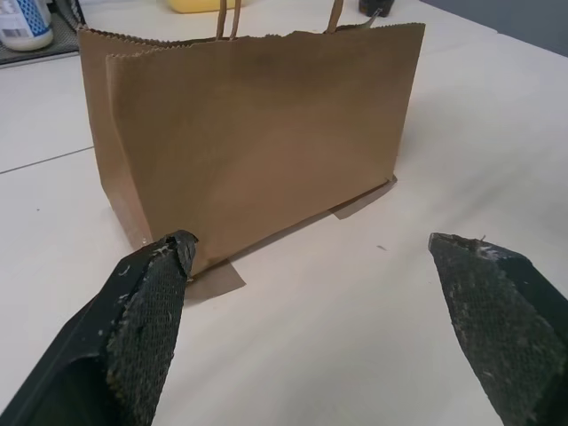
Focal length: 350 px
depth at the spot at pixel x=209, y=289:
0.219 m
the spot at pixel x=247, y=234 depth from viewpoint:
0.225 m
the spot at pixel x=298, y=242 observed depth:
0.248 m
farthest of the spot at pixel x=269, y=337 and the spot at pixel x=267, y=56:
The spot at pixel x=269, y=337
measured distance the spot at pixel x=267, y=56 to the spot at pixel x=269, y=337:
0.150 m
the spot at pixel x=209, y=296 observed depth:
0.215 m
the spot at pixel x=82, y=216 observed depth:
0.255 m
